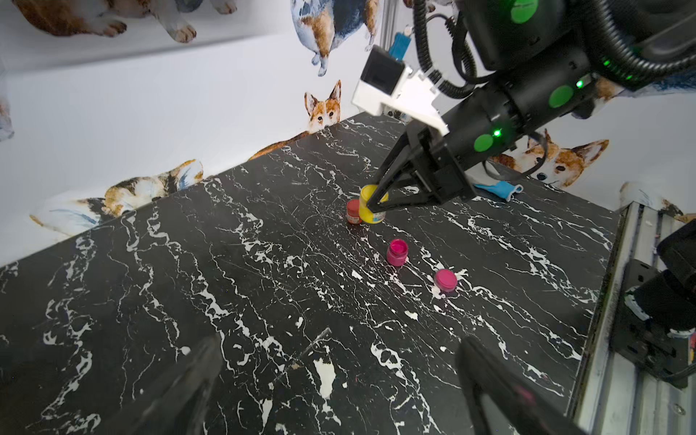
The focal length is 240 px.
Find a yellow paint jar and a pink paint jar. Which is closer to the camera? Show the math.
Yellow paint jar: pixel (373, 218), depth ≈ 28.5 cm
Pink paint jar: pixel (397, 252), depth ≈ 39.9 cm
Depths: 28.5 < 39.9
Answer: yellow paint jar
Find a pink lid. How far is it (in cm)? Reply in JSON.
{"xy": [446, 278], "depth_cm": 39.0}
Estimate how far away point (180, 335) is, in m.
0.331
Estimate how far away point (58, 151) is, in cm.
41.4
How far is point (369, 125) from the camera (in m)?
0.778
